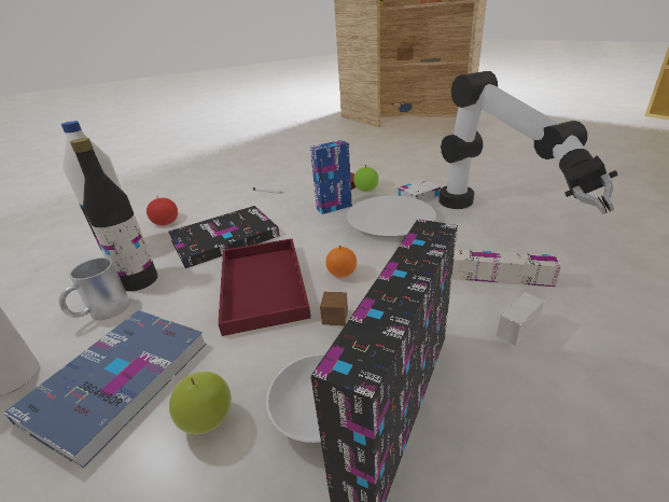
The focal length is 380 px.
Given the box at column 384, row 367 and the book at column 106, row 386, the farther one from the lens is the book.
Out of the spot at column 656, row 139 and the spot at column 443, row 217, closest to the camera is the spot at column 443, row 217.
Measured from the camera, the closer of the spot at column 222, row 307 and the spot at column 303, row 199 is the spot at column 222, row 307.
Comparing the spot at column 604, row 401 and the spot at column 264, row 226, the smaller distance from the camera belongs to the spot at column 604, row 401.
The estimated distance from the book at column 106, row 386 to the spot at column 303, row 199 is 0.70 m.
In this image, the depth of the spot at column 114, row 143 is roughly 1.82 m.
The box at column 384, row 367 lies at a distance from the spot at column 656, row 139 of about 1.57 m.
